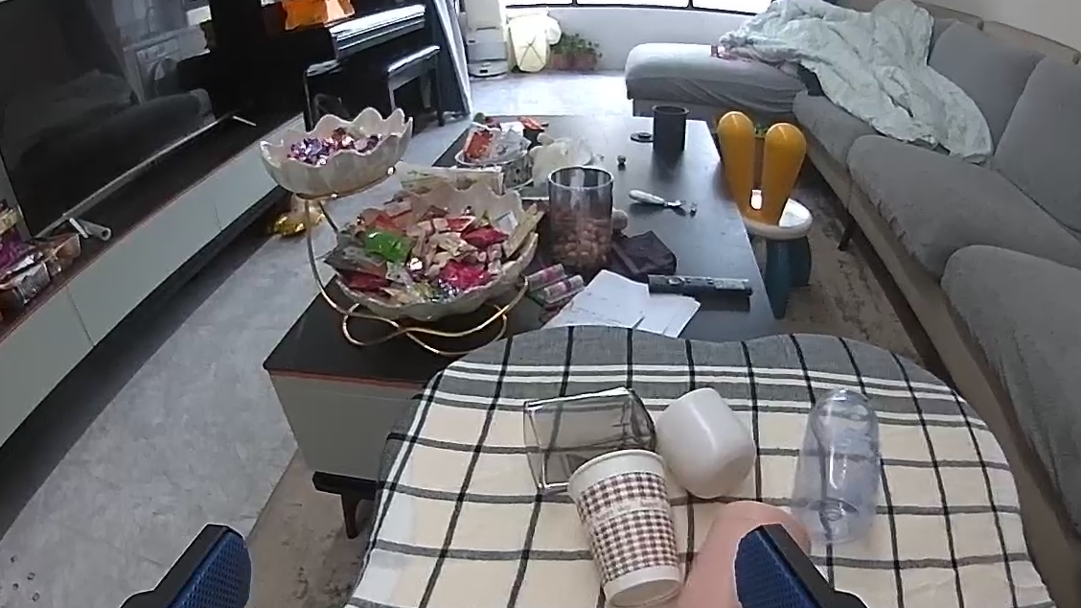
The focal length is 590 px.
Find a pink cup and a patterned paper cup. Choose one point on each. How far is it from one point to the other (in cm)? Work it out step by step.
Pink cup: at (719, 604), depth ≈ 30.6 cm
Patterned paper cup: at (628, 527), depth ≈ 36.0 cm
Gap across the image ≈ 5.8 cm
Depth gap = 36.0 − 30.6 = 5.4 cm
Distance = √(gap across the image² + depth gap²) = √(5.8² + 5.4²) = 7.9 cm
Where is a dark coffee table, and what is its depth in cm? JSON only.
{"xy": [690, 221], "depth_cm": 102.7}
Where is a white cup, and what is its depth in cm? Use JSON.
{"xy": [704, 441], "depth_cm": 41.6}
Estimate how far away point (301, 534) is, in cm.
102.6
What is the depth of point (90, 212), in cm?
149.1
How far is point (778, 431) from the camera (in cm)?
48.0
